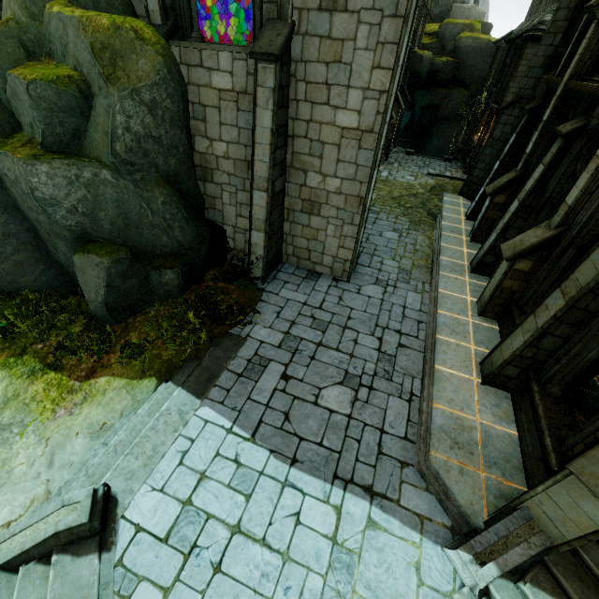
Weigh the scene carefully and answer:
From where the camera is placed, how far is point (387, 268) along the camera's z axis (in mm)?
11148

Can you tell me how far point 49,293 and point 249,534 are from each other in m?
8.16

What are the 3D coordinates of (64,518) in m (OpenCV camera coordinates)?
(-3.54, 3.30, 4.50)

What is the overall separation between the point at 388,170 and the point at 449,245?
10427mm

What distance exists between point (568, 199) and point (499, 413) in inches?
200

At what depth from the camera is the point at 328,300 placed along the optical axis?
31.0ft

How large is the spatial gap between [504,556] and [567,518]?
1.12 meters

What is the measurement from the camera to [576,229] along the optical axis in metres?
6.57

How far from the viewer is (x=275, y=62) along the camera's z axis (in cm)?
671

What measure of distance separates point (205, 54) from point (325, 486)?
33.2 feet

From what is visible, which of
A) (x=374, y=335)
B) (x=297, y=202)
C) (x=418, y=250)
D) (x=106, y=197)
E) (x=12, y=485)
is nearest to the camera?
(x=12, y=485)

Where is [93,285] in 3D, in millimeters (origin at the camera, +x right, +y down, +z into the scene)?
(-4974, -327, 7219)

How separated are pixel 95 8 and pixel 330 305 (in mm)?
9416

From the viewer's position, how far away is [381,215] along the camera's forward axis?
14.7 meters

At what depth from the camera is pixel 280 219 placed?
960 centimetres

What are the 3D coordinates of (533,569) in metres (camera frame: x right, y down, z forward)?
(3.50, 4.03, 4.47)

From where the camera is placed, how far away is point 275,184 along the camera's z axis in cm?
850

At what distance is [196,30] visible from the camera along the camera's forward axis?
7.79 m

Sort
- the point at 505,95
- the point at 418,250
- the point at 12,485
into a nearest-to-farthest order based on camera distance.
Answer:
the point at 12,485 → the point at 418,250 → the point at 505,95

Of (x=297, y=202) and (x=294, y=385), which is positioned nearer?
(x=294, y=385)

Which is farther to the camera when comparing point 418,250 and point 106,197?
point 418,250

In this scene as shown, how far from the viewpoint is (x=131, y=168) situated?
6.99 meters

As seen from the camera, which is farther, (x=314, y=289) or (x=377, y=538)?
(x=314, y=289)
